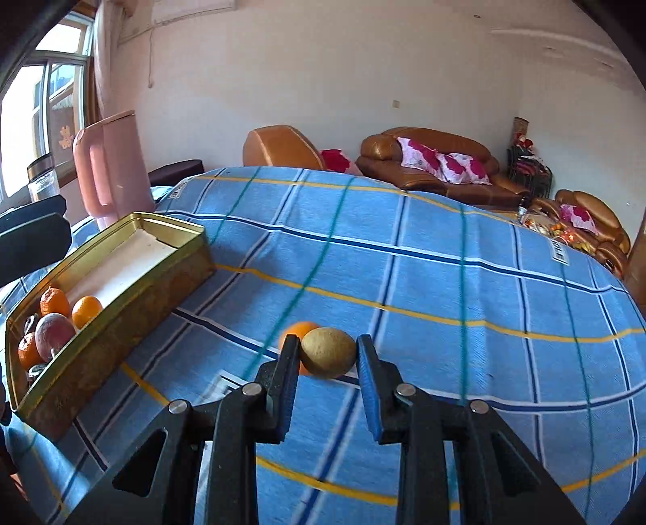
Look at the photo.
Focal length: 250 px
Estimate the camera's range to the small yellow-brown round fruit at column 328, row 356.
About 10 centimeters.
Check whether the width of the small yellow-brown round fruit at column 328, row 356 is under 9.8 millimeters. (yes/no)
No.
